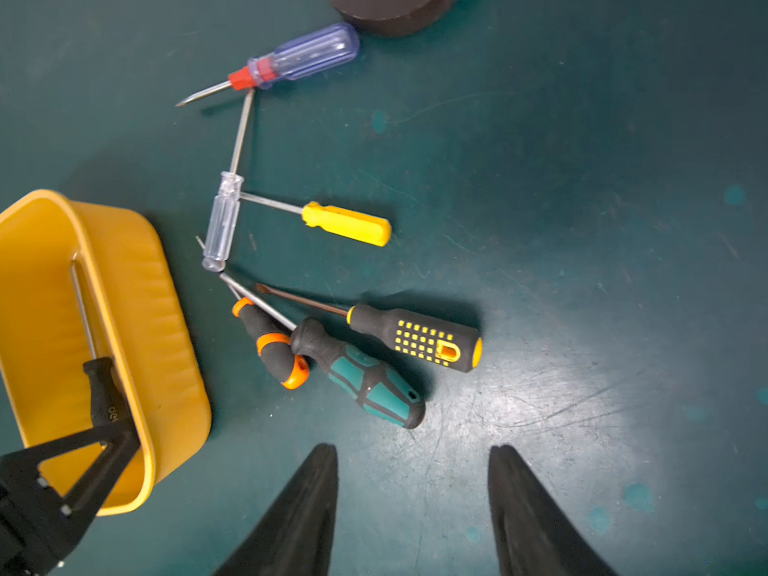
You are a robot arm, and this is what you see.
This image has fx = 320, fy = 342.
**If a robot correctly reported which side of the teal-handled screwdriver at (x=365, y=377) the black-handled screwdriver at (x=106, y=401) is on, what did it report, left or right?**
Left

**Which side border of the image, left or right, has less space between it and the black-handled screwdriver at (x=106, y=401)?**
Left

